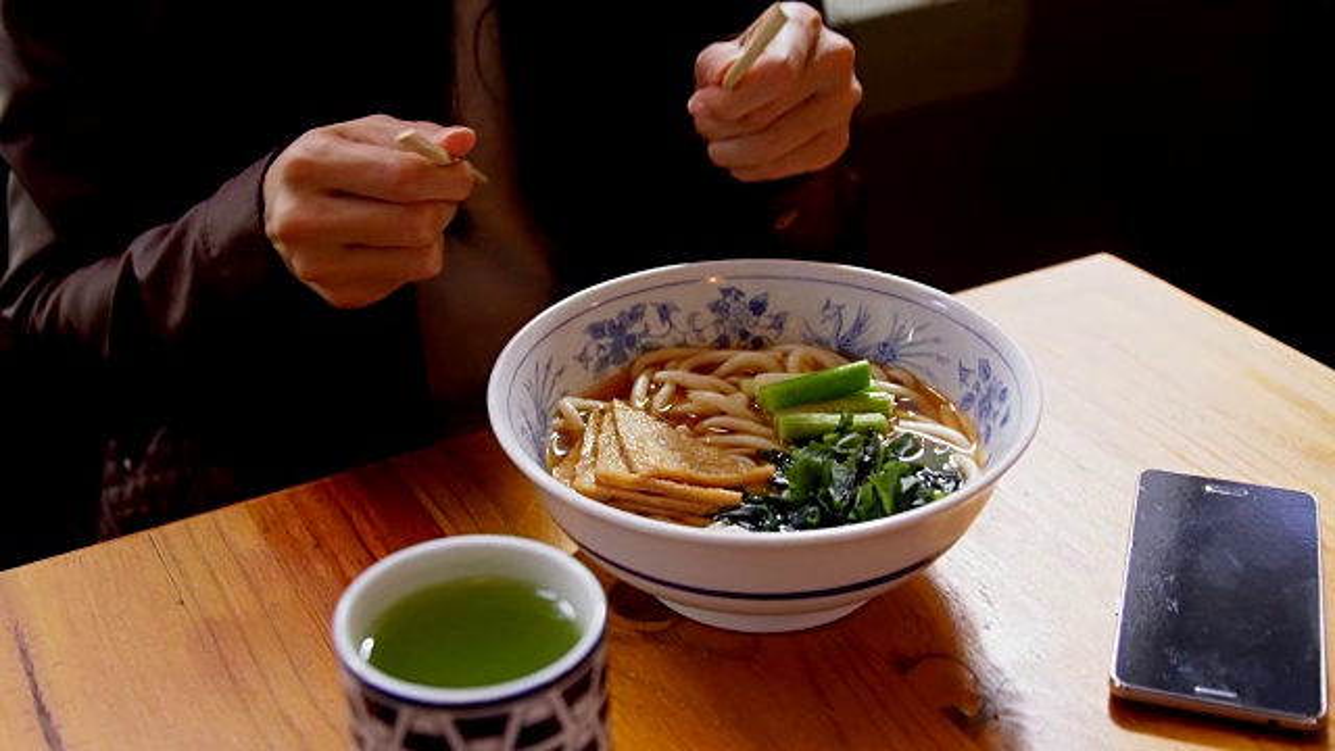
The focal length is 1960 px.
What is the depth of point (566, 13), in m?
1.019
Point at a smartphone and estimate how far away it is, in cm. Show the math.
Position in the image: (1223, 601)
Endpoints: (1194, 476), (1250, 720)
Span in pixels = sqrt((1250 - 1194)^2 + (720 - 476)^2) = 250 px
True span ≈ 9.2 cm
Distance from the camera = focal length * true span / span in pixels = 1960 * 9.2 / 250 = 72.1 cm
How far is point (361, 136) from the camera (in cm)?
81.4
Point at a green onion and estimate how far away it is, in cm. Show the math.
Position in the image: (816, 386)
Endpoints: (760, 401), (870, 372)
Span in pixels = sqrt((870 - 760)^2 + (401 - 372)^2) = 114 px
True span ≈ 4.6 cm
Distance from the camera = focal length * true span / span in pixels = 1960 * 4.6 / 114 = 79.1 cm
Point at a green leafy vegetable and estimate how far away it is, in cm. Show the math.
Position in the image: (845, 482)
Endpoints: (716, 516), (945, 462)
Span in pixels = sqrt((945 - 716)^2 + (516 - 462)^2) = 235 px
True span ≈ 8.8 cm
Distance from the camera = focal length * true span / span in pixels = 1960 * 8.8 / 235 = 73.4 cm
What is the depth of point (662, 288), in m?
0.839
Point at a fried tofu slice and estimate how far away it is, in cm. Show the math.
Position in the image: (630, 487)
Endpoints: (568, 453), (733, 505)
Span in pixels = sqrt((733 - 568)^2 + (505 - 453)^2) = 173 px
True span ≈ 6.4 cm
Distance from the camera = focal length * true span / span in pixels = 1960 * 6.4 / 173 = 72.5 cm
